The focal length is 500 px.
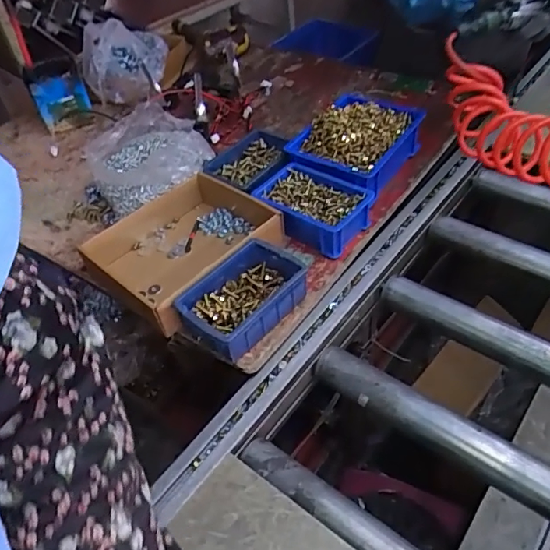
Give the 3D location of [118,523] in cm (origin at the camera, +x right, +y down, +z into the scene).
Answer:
(-8.1, 12.9, 26.0)

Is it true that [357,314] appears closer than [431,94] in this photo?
Yes

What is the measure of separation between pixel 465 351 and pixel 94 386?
890 mm

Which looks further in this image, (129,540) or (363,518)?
(363,518)

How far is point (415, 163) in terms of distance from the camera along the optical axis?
82.1 centimetres

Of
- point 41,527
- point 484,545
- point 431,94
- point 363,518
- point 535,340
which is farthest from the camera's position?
point 431,94

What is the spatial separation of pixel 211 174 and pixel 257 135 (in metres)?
0.125

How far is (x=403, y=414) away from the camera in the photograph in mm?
565

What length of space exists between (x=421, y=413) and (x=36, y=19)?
2.169m

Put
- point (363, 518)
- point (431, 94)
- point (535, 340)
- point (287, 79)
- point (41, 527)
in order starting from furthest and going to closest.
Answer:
1. point (287, 79)
2. point (431, 94)
3. point (535, 340)
4. point (363, 518)
5. point (41, 527)

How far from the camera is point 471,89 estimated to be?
2.097 ft

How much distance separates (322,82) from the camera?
101.3 centimetres

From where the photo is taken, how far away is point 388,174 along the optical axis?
2.490 ft

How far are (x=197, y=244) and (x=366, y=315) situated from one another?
0.862 ft

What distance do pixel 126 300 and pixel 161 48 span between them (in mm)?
654

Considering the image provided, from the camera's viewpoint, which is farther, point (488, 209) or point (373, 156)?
point (488, 209)

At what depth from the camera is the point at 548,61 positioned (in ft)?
3.483

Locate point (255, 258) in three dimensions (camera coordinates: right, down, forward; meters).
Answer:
(-0.024, -0.021, 0.640)

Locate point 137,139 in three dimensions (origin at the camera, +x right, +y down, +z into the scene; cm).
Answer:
(-22.5, -22.1, 81.9)

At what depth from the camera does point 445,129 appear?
87.7 centimetres

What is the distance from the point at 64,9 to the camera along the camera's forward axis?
79.88 inches

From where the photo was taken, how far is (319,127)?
760 millimetres
